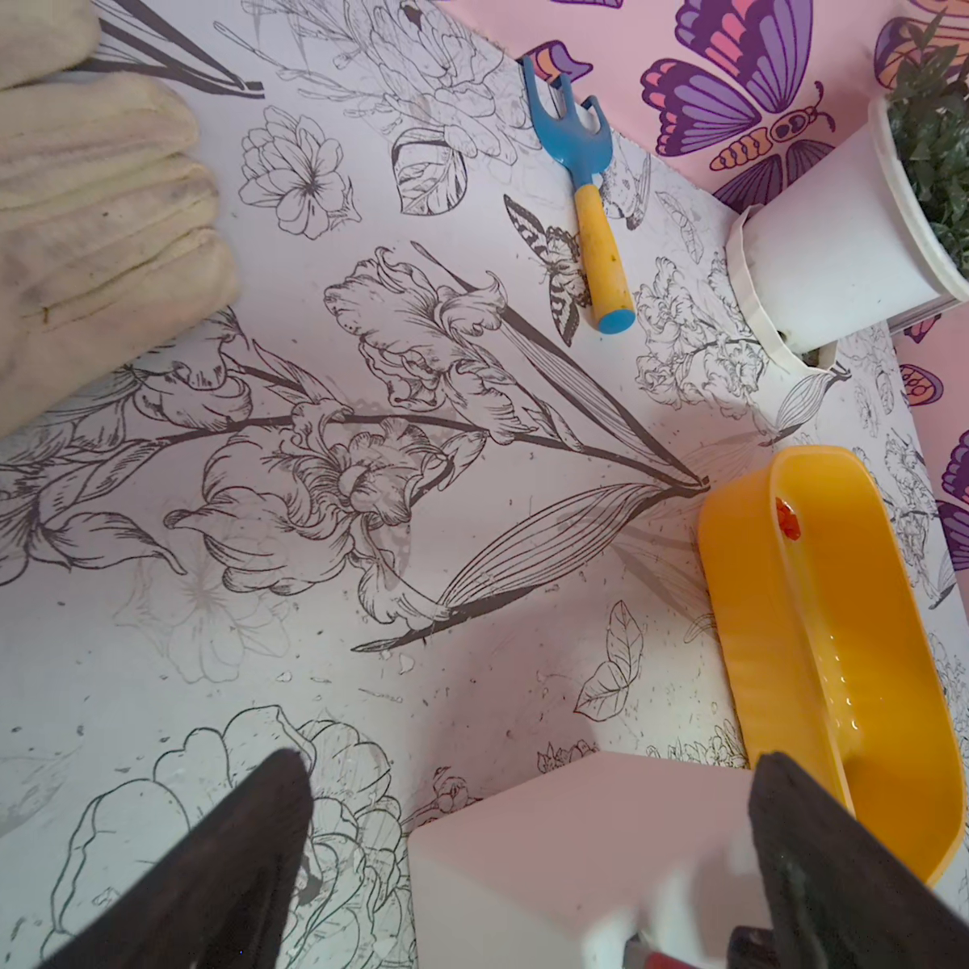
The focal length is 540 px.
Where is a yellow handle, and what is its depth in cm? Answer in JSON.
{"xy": [600, 253], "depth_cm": 35.8}
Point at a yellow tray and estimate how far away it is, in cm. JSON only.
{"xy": [811, 570], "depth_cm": 44.0}
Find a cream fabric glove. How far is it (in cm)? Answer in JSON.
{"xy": [3, 244], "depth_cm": 17.8}
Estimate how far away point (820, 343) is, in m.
0.510
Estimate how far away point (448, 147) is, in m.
0.327
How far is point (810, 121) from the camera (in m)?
0.496
